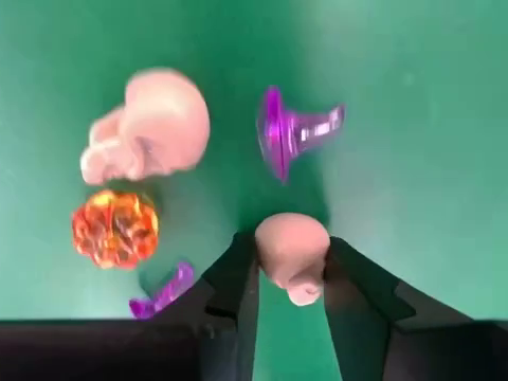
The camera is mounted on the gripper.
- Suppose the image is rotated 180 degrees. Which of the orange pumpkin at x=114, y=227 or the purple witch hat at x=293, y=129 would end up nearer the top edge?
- The orange pumpkin.
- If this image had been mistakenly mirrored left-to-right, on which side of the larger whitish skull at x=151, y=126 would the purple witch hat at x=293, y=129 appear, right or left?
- Left.
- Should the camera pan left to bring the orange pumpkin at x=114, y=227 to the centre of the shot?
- Yes.
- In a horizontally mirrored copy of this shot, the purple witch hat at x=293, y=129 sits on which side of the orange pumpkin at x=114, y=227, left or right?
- Left.
